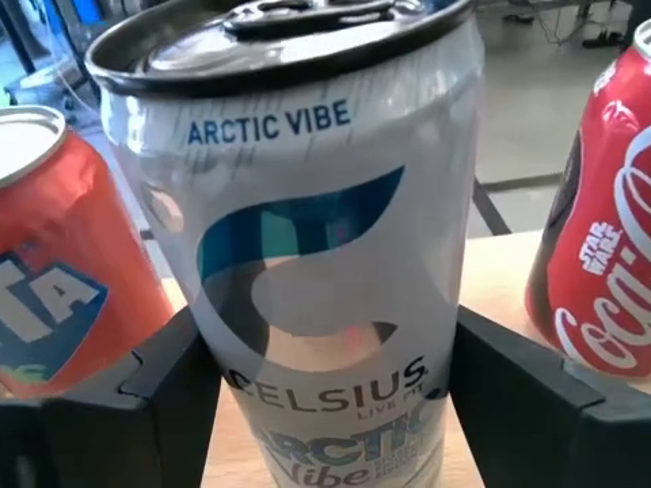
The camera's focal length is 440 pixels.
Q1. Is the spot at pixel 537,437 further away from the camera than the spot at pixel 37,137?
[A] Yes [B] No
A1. B

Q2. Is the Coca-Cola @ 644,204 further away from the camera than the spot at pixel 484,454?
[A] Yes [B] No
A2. A

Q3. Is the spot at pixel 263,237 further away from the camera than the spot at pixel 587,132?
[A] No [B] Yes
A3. A

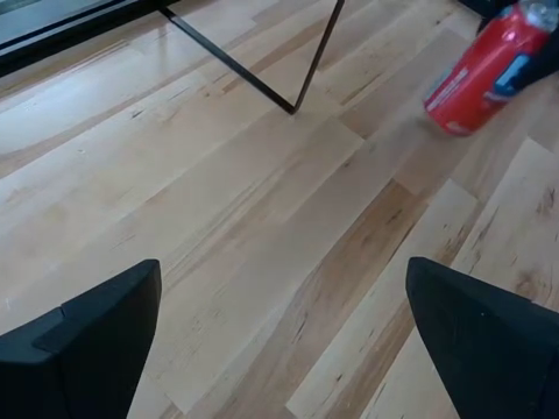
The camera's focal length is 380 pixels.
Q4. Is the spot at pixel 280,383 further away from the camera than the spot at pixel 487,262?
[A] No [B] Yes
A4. A

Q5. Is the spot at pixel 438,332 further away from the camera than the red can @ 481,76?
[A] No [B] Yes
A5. A

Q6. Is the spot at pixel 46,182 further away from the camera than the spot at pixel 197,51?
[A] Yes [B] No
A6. B

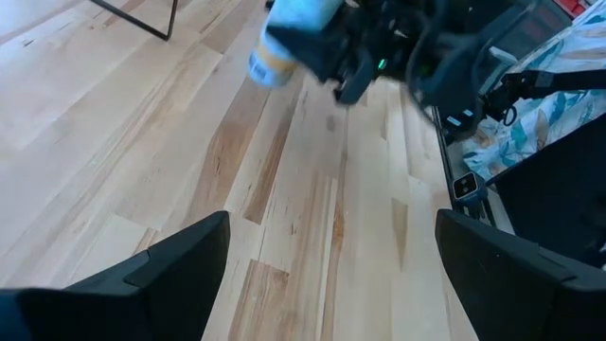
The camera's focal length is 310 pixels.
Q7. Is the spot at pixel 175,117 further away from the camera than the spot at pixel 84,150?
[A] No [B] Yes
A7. B

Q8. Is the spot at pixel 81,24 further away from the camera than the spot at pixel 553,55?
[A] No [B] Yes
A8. A

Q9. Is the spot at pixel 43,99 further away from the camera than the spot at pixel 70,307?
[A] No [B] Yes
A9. B

